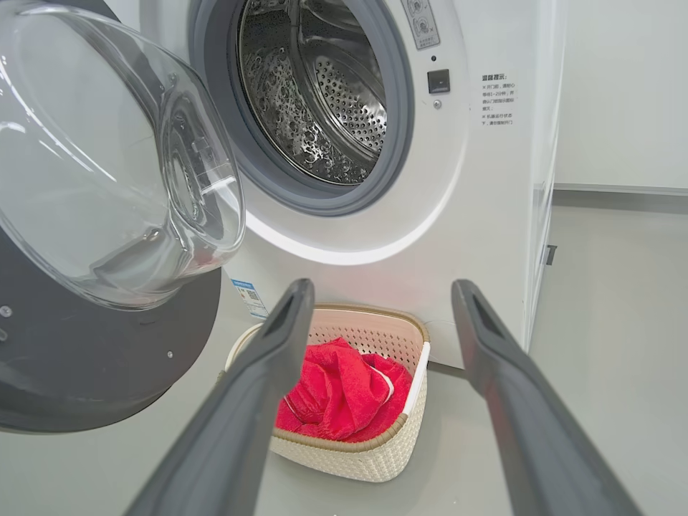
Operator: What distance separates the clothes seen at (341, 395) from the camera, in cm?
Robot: 56.4 centimetres.
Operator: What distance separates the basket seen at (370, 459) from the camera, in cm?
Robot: 45.8 centimetres.
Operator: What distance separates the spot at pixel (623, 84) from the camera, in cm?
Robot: 80.2 centimetres.
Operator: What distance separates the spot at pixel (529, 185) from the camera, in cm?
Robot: 38.9 centimetres.
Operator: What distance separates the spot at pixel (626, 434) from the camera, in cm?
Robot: 48.2 centimetres.
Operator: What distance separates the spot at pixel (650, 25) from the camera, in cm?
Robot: 71.9 centimetres.
